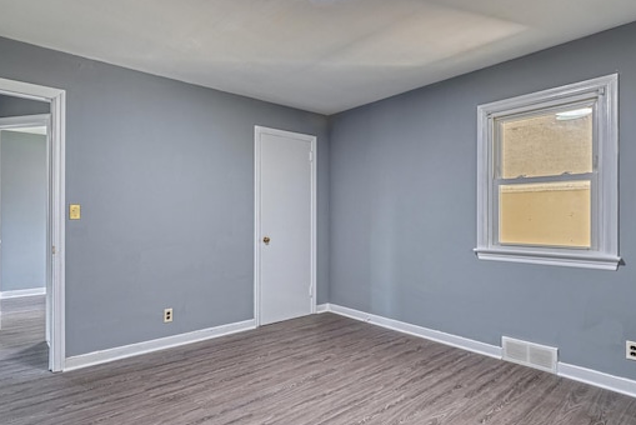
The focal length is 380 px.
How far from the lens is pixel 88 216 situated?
3093mm

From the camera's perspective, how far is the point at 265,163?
4.29m

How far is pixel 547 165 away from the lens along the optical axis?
9.95 ft

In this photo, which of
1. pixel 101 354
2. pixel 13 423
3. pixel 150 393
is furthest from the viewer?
pixel 101 354

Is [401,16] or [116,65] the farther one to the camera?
[116,65]

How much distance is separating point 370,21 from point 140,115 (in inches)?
85.4

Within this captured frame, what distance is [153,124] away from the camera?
3454mm

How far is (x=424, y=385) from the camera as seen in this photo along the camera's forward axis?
2749 millimetres

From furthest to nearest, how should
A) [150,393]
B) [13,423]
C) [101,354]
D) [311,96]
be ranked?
[311,96] → [101,354] → [150,393] → [13,423]

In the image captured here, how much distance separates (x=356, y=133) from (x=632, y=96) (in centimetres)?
259

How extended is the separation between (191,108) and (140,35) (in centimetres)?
105

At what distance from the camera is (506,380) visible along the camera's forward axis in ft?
9.28

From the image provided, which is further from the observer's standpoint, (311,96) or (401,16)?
(311,96)

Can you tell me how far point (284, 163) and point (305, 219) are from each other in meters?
0.75

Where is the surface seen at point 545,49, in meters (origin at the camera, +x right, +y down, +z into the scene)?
(1.77, -1.27, 2.97)

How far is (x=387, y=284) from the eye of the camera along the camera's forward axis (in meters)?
4.17

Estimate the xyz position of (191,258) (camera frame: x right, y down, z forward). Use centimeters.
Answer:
(-125, 45, 368)

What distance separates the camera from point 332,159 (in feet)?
16.1

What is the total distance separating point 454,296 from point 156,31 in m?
3.32

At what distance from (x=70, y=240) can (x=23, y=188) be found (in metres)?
3.59

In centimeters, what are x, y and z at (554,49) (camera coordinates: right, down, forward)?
(182, -125, 294)

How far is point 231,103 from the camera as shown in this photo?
401 cm

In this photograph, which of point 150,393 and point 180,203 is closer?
point 150,393
